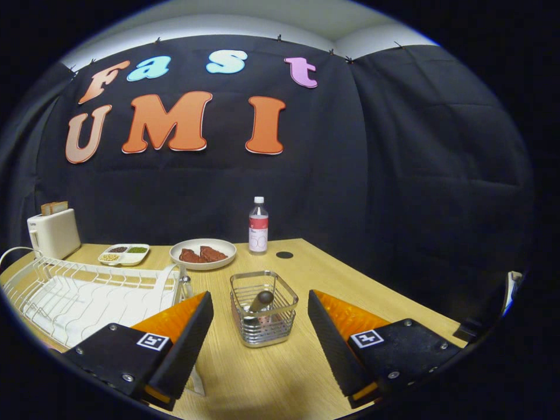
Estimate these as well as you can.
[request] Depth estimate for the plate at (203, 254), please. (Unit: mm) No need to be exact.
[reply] About 510 mm
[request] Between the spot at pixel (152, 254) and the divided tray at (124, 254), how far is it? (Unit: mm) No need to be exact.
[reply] About 97 mm
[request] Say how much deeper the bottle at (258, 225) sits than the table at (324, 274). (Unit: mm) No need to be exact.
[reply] About 134 mm
